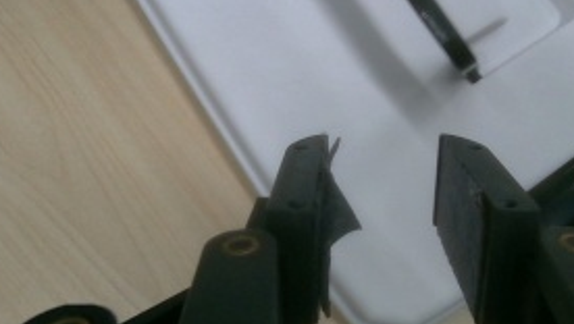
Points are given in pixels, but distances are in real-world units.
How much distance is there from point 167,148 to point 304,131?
0.185 feet

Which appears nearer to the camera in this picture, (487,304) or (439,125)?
(487,304)

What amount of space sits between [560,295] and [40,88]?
0.198 meters

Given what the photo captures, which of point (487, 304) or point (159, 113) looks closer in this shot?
point (487, 304)

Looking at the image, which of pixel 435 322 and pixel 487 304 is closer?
pixel 487 304

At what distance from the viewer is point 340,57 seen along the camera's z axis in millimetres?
195

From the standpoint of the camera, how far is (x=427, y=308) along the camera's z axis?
7.29 inches

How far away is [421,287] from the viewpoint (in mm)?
186

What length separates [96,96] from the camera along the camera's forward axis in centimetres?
19.4

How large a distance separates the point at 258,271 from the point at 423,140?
0.143 metres

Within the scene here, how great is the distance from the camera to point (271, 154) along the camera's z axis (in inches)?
7.51

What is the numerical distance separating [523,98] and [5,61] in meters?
0.220

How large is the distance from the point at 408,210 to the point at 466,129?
0.045m

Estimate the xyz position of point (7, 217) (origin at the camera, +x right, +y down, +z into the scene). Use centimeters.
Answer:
(-10.7, 2.1, 18.9)

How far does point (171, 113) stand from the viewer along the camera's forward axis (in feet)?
0.633

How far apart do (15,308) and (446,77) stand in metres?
0.196

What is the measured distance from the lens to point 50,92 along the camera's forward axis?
19.4 cm

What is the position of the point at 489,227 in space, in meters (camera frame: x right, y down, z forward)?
(0.033, 0.011, 0.071)

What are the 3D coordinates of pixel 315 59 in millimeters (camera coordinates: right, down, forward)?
(13, -45, 195)

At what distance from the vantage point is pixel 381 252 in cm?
18.7

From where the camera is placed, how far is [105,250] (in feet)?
0.616
